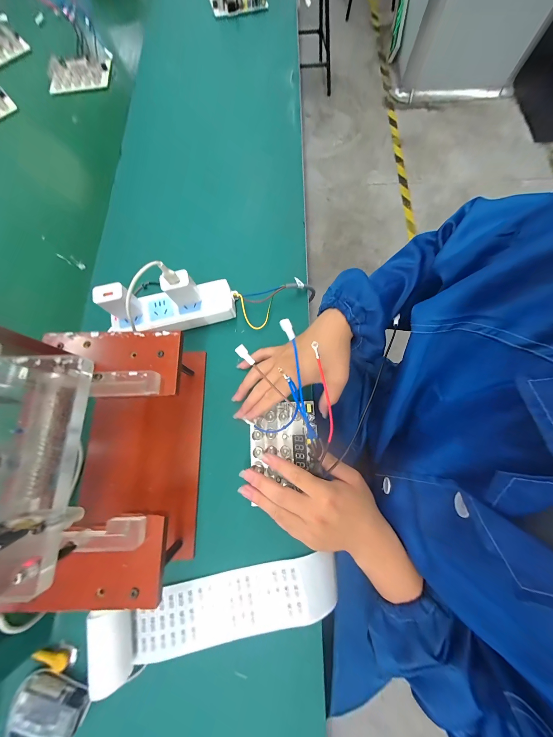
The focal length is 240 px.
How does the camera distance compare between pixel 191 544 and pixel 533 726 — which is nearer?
pixel 533 726

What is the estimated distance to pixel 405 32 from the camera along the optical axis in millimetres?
1402

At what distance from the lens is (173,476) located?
319 mm

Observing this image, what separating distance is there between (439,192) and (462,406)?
63.80 inches

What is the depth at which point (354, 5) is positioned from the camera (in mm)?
1600

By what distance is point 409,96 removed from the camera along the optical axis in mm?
1453

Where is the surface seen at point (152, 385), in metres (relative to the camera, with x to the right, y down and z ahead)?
(-0.120, 0.017, 0.236)

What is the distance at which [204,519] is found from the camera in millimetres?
306

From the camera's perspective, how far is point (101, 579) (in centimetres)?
21.1

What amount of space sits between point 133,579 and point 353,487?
22.7cm

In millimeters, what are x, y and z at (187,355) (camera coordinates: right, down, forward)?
(-129, -18, 350)

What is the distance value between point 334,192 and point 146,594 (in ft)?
5.379

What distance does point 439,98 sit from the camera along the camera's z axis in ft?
4.793

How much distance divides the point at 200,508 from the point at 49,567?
18.4cm

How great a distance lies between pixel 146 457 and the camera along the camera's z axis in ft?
1.070

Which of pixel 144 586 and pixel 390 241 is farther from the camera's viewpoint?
pixel 390 241

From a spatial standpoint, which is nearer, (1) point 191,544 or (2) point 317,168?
(1) point 191,544

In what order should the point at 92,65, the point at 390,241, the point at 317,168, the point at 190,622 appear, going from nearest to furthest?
the point at 190,622, the point at 92,65, the point at 390,241, the point at 317,168

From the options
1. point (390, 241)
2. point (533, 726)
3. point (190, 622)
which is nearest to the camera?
point (533, 726)

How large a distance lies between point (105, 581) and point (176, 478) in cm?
11.6

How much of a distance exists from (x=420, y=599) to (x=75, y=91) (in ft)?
3.477

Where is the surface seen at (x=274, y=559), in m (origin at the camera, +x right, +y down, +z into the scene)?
(-0.002, 0.227, 0.290)

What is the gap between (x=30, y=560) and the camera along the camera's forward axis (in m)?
0.135
